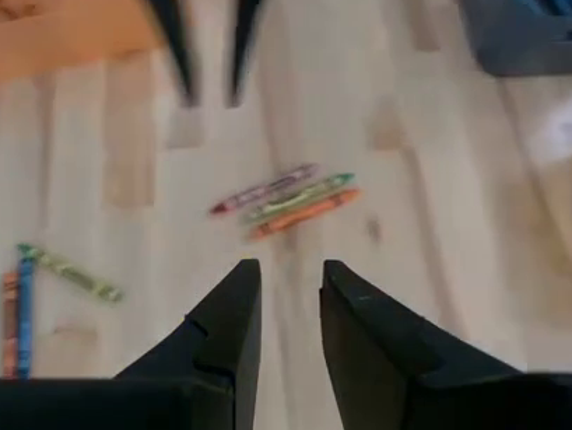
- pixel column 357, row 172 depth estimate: 14.9 inches
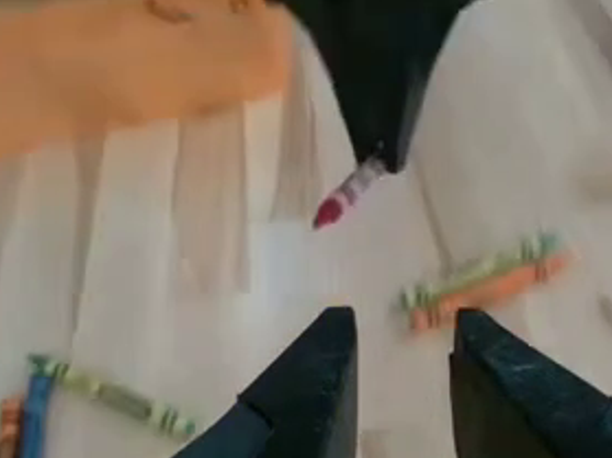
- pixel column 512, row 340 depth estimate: 3.6 inches
